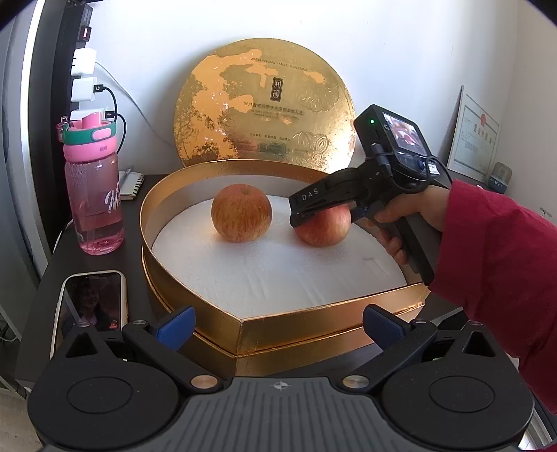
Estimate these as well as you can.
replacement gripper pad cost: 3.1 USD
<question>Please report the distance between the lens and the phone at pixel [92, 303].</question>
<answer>20.5 centimeters</answer>
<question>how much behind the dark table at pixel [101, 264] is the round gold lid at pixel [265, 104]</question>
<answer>16.6 centimeters</answer>
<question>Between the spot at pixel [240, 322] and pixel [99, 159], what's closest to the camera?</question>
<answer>The spot at pixel [240, 322]</answer>
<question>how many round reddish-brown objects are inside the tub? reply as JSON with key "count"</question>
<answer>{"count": 2}</answer>
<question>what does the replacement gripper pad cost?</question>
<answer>The replacement gripper pad costs 3.1 USD.</answer>
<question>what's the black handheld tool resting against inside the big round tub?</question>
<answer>a reddish round object</answer>
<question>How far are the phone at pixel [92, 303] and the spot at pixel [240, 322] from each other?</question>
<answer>17.6 centimeters</answer>
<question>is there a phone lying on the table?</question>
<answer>yes, at the left</answer>
